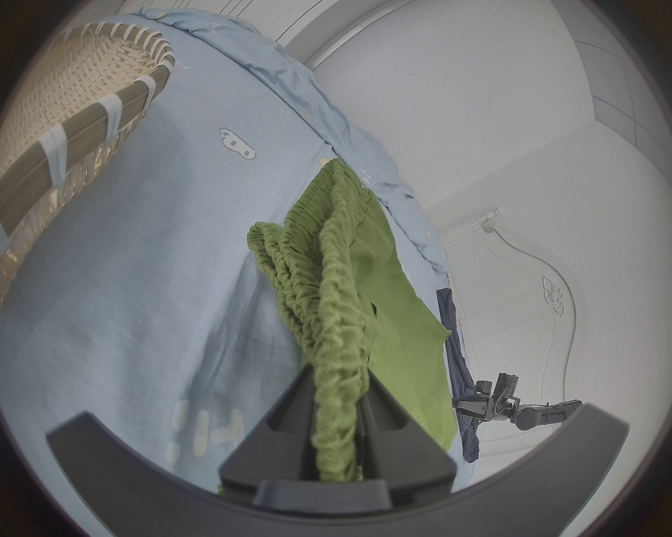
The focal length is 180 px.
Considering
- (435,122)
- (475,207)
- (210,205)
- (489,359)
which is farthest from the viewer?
(475,207)

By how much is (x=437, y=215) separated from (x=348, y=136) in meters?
1.42

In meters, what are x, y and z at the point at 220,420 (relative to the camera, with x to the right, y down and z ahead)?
(-0.063, 0.084, 0.071)

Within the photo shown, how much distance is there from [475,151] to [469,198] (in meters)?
0.43

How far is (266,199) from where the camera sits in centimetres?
16.9

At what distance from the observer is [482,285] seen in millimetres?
889

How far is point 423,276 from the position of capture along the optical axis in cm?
56.0

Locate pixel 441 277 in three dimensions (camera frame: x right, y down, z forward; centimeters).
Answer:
(56.9, 4.5, 89.1)

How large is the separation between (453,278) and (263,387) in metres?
1.25

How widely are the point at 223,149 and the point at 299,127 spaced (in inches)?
9.67

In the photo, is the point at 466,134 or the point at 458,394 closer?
the point at 458,394

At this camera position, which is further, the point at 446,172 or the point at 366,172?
the point at 446,172

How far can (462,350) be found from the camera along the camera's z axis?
0.73 metres

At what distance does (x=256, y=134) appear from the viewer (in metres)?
0.20

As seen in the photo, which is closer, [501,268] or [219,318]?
[219,318]

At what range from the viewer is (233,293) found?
110 millimetres

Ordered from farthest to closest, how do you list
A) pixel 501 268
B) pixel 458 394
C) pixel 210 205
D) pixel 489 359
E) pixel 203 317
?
1. pixel 501 268
2. pixel 489 359
3. pixel 458 394
4. pixel 210 205
5. pixel 203 317

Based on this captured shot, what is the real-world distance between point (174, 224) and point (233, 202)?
0.05 meters

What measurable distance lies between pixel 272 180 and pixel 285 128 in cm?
16.7

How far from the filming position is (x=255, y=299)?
0.12 metres

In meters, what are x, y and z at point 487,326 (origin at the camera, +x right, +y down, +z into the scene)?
(0.804, 0.307, 0.766)

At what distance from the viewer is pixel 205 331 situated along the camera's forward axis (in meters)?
0.09

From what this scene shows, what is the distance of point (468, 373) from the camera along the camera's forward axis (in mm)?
501
